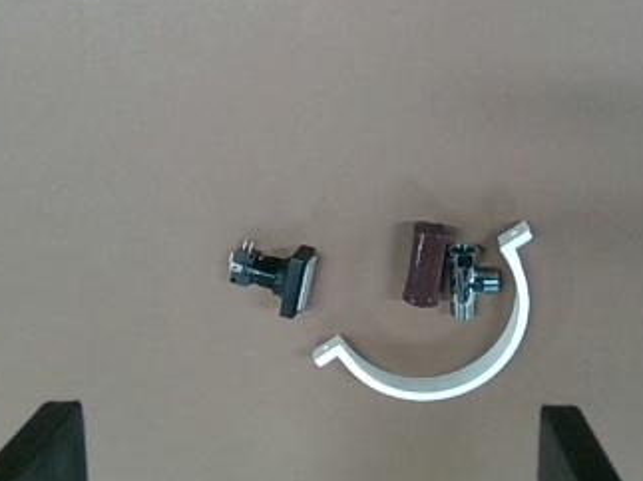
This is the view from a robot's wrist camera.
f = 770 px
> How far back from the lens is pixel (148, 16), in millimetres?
568 millimetres
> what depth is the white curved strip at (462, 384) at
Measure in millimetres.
629 millimetres
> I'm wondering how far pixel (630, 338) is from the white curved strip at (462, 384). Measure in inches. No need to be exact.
6 inches
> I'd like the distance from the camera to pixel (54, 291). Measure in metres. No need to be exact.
0.65 metres
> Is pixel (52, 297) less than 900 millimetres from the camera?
yes
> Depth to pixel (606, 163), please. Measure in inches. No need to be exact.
23 inches
